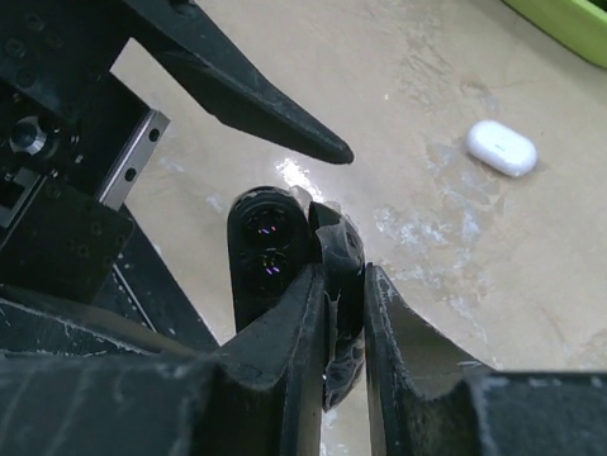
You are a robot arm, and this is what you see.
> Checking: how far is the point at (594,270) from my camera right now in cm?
41.4
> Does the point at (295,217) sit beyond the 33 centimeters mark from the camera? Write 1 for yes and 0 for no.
0
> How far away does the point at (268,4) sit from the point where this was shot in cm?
55.5
